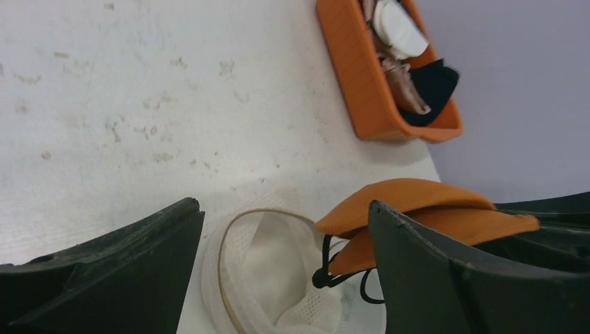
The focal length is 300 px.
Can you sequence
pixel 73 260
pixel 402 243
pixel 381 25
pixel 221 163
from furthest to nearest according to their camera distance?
pixel 381 25
pixel 221 163
pixel 402 243
pixel 73 260

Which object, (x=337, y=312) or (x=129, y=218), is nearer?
(x=129, y=218)

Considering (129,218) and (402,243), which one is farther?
(129,218)

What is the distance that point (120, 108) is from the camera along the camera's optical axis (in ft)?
1.056

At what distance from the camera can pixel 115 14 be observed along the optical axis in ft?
1.153

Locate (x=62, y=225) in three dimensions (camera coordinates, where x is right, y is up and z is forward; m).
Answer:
(-0.202, -0.047, 0.260)

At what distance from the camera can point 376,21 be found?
1.889 feet

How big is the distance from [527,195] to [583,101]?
208 mm

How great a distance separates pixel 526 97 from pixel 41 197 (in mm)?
820

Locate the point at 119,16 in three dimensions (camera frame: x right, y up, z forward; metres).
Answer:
(-0.207, 0.184, 0.354)

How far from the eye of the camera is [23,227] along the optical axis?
24.4cm

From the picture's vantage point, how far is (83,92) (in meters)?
0.304

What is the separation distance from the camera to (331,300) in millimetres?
326

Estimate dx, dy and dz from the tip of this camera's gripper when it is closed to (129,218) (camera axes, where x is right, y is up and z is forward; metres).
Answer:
(-0.156, -0.030, 0.145)

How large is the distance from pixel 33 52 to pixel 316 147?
36.6cm

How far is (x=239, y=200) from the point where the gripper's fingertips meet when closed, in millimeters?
236

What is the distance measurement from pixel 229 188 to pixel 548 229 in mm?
307

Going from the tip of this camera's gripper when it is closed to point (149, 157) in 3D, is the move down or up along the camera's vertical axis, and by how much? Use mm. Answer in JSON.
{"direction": "up", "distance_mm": 31}

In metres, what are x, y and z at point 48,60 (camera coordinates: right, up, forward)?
(-0.242, 0.109, 0.293)

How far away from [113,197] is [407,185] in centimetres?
26.8

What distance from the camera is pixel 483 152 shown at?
2.298ft

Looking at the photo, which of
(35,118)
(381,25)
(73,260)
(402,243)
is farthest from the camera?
(381,25)

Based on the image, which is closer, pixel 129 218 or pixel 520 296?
pixel 520 296

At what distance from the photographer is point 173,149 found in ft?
1.130

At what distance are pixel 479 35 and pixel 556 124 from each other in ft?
0.821

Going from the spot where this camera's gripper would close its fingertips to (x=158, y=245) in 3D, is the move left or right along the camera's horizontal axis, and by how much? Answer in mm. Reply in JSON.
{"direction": "left", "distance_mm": 41}

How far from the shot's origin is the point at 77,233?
0.265 metres
